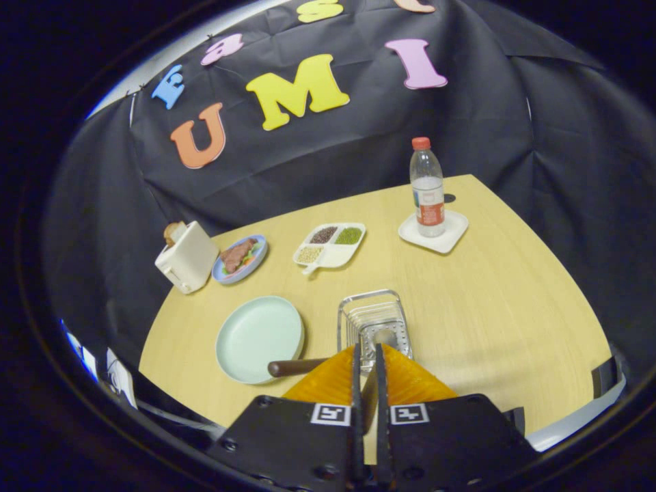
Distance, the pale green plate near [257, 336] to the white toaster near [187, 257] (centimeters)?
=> 37.9 cm.
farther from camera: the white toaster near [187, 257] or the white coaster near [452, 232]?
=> The white toaster.
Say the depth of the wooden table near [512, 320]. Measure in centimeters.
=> 20.9 cm.
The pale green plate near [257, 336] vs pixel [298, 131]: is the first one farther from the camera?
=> No.
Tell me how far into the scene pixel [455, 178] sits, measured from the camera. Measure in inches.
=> 23.9 in.
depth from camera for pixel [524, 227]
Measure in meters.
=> 0.328 m.
